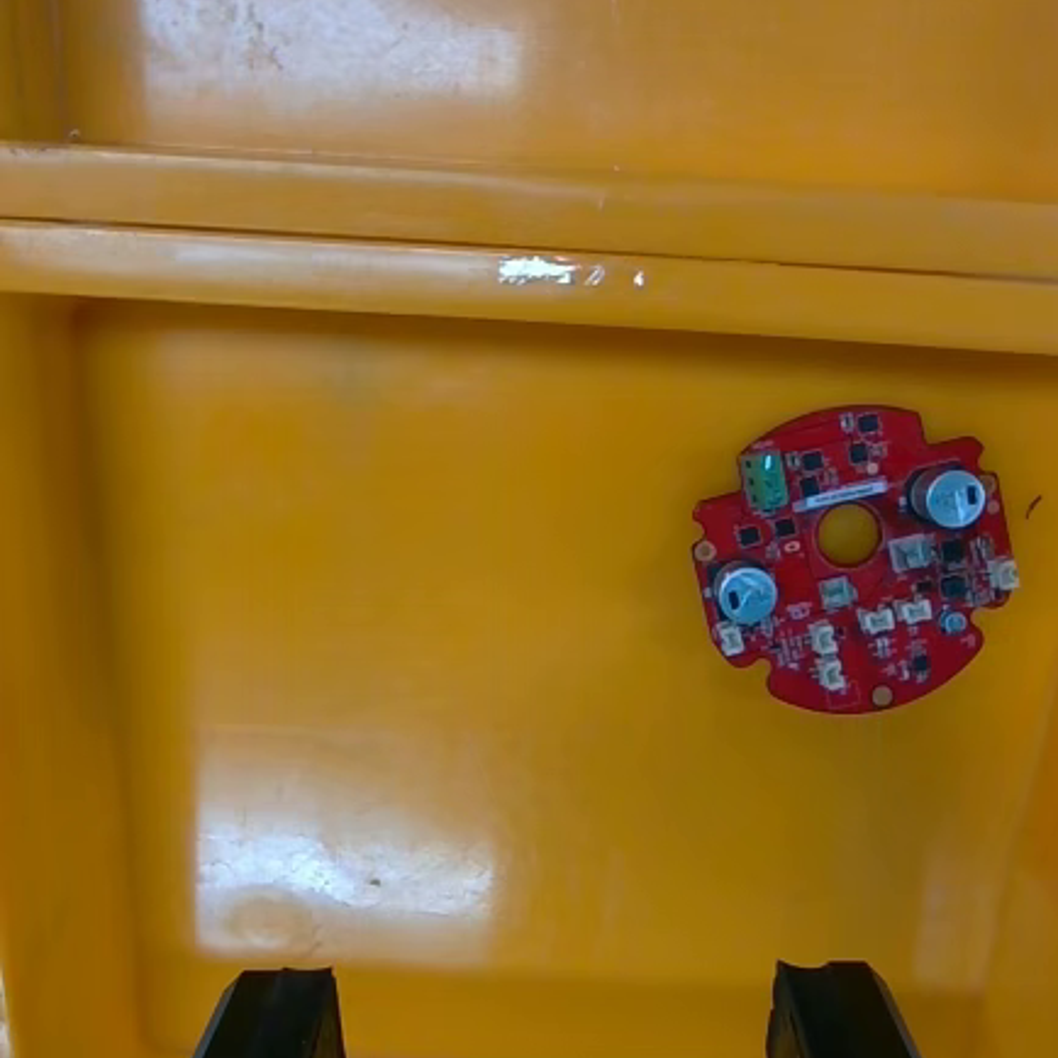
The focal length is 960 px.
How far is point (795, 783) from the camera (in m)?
0.31
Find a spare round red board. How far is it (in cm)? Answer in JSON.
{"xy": [854, 559], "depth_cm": 28.4}
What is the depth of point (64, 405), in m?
0.27
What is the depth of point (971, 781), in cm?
31.2
